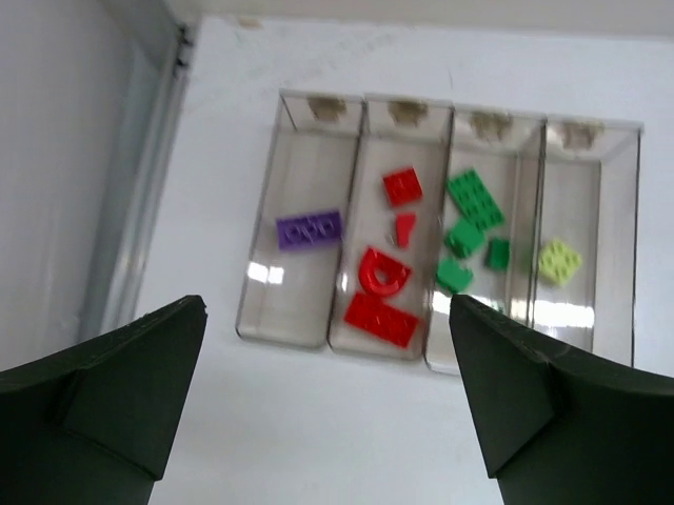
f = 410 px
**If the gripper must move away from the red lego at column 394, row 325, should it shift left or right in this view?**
left

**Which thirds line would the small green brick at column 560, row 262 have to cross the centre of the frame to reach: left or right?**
left

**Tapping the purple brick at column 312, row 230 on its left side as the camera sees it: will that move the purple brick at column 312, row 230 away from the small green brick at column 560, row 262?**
no

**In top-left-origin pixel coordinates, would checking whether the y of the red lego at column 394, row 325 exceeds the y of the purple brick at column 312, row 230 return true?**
yes

